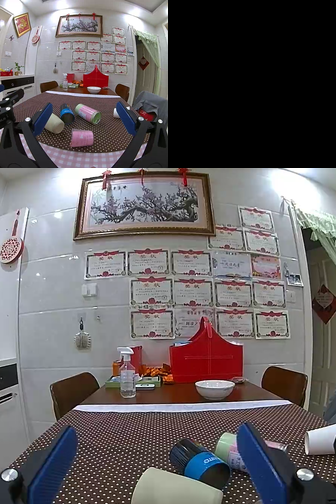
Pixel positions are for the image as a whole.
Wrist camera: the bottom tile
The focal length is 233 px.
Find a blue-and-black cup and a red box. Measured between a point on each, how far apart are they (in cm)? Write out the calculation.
Blue-and-black cup: pixel (201, 463), depth: about 33.7 cm
Red box: pixel (205, 358), depth: about 128.1 cm
Gap across the image: about 28.4 cm
Depth gap = 128.1 - 33.7 = 94.4 cm
Total distance = sqrt(gap across the image^2 + depth gap^2) = sqrt(28.4^2 + 94.4^2) = 98.6 cm
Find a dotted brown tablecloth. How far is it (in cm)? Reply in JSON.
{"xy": [116, 452], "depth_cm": 49.7}
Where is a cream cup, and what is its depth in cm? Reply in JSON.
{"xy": [177, 499], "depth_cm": 25.1}
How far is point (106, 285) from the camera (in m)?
1.45
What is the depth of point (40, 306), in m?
1.47
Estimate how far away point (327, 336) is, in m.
1.98
